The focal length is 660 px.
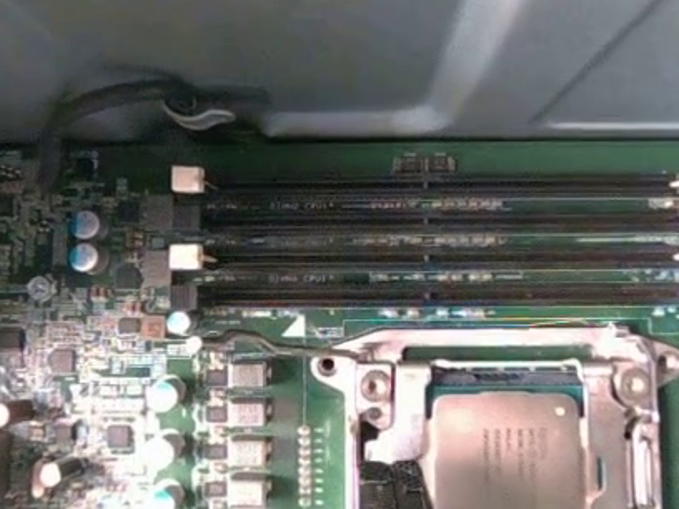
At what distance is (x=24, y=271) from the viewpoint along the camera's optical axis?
0.620 feet

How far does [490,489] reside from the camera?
0.17 metres

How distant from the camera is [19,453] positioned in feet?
0.61

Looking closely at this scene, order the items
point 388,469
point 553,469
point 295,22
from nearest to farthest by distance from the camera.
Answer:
point 295,22, point 388,469, point 553,469

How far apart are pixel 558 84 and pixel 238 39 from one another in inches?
2.74

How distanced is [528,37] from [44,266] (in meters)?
0.14

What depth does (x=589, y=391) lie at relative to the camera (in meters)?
0.18

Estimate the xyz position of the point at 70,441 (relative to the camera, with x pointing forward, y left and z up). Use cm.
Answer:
(18.5, 7.5, -5.2)

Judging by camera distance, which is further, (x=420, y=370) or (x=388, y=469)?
(x=420, y=370)

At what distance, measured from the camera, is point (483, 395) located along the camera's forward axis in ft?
0.57

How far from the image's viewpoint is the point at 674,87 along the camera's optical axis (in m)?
0.15

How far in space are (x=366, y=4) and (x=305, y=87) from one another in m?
0.05

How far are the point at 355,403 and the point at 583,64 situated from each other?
0.10 metres

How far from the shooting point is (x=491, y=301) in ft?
0.60

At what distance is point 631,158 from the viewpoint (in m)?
0.18

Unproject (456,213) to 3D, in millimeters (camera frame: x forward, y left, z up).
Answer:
(185, -33, 12)

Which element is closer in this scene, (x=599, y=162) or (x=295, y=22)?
(x=295, y=22)

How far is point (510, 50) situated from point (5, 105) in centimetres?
12.0

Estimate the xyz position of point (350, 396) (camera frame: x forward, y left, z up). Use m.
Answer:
(0.180, -0.003, -0.039)

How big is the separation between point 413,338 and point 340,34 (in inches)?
3.51

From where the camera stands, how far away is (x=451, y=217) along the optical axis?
185 millimetres

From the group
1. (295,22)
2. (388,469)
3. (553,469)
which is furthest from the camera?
(553,469)

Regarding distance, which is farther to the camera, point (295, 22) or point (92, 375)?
point (92, 375)
